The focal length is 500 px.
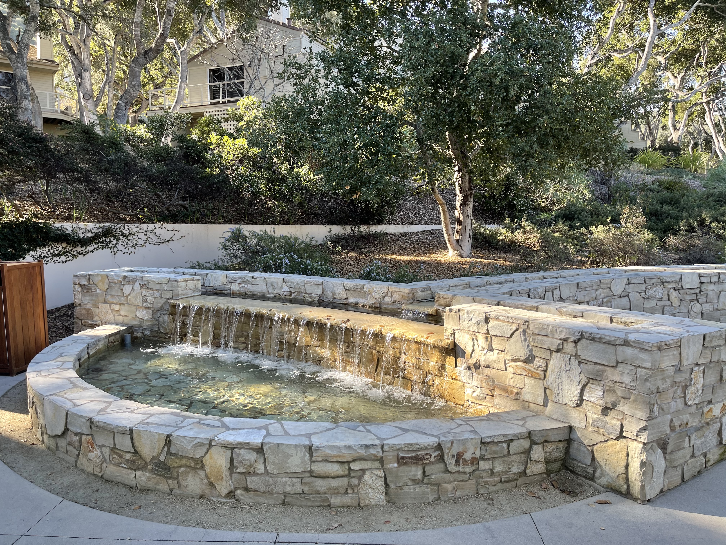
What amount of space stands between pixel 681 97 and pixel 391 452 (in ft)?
90.3

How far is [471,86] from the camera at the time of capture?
25.9 feet

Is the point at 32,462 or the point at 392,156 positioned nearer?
the point at 32,462

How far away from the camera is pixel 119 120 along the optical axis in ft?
47.5

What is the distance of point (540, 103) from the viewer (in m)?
7.99

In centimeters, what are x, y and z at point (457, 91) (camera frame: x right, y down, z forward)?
(158, -302, 832)

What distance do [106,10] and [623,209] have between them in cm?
1801

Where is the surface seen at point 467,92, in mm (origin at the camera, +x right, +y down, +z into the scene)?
(1658, -2859, 7934)

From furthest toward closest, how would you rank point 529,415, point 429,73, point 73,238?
point 73,238 → point 429,73 → point 529,415

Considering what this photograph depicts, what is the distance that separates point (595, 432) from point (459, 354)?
1383 millimetres

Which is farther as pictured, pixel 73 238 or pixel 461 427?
pixel 73 238

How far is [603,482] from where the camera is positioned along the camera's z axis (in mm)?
3318

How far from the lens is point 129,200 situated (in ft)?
38.2

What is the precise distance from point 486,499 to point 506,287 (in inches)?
147

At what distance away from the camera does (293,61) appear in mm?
9977

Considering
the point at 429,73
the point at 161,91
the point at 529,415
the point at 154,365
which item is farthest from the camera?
the point at 161,91

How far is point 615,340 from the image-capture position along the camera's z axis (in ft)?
10.6

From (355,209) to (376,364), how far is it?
9372 millimetres

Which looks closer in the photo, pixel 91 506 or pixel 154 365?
pixel 91 506

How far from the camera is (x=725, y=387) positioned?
3580 millimetres

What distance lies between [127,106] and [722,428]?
52.0ft

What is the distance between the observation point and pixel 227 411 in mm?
4395

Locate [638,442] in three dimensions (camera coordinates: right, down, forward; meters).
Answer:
(1.74, 1.07, 3.14)
